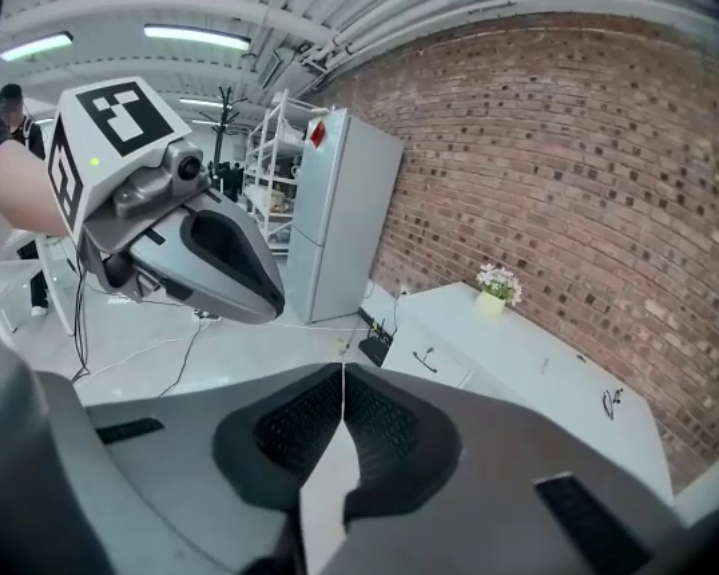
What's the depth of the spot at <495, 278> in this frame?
83.8cm
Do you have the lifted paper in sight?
nope
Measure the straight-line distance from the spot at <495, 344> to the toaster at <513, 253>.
I can't spot any toaster.
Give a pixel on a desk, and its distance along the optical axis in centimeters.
<523, 355>, 62.9cm
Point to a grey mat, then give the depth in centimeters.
The camera can't see the grey mat from here.
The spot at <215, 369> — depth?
103.8cm
